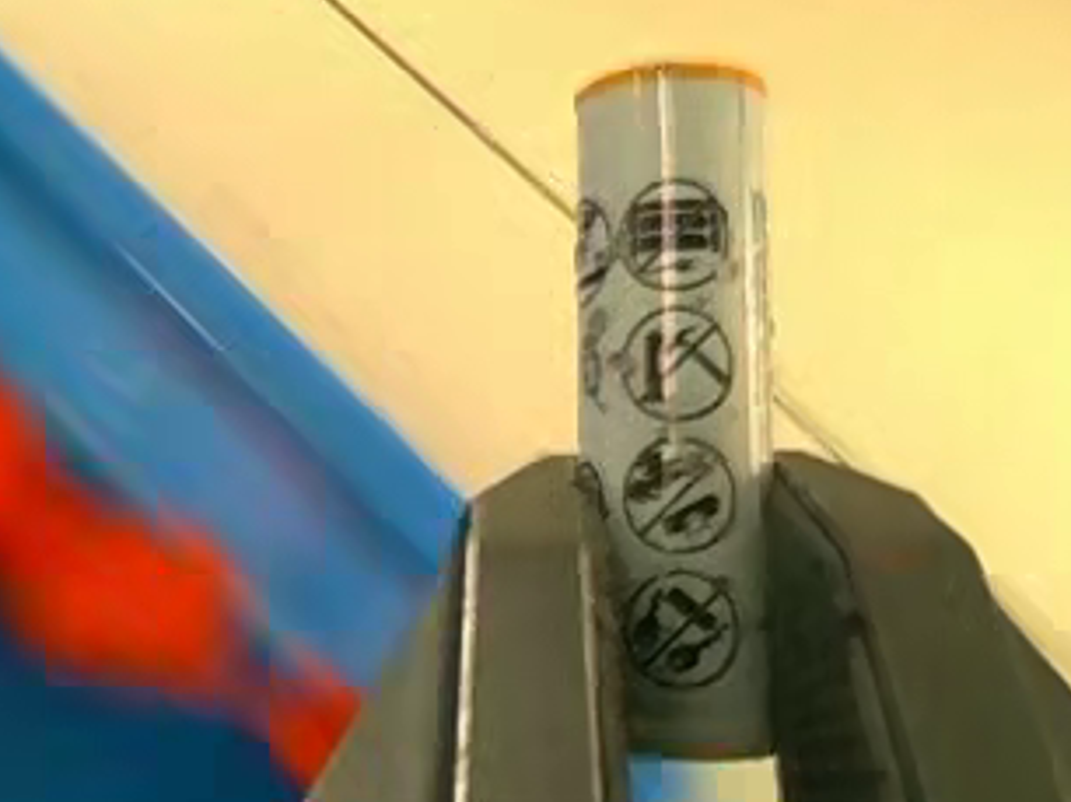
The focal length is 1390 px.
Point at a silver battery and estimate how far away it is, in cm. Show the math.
Position in the image: (670, 264)
Edges: (666, 64), (682, 754)
Apparent span = √((682 - 666)² + (754 - 64)²) = 690 px
True span ≈ 4.8 cm
Distance = focal length · true span / apparent span = 1390 · 4.8 / 690 = 9.7 cm
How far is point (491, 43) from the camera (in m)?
0.300
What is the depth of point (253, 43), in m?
0.286
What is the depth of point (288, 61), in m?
0.286
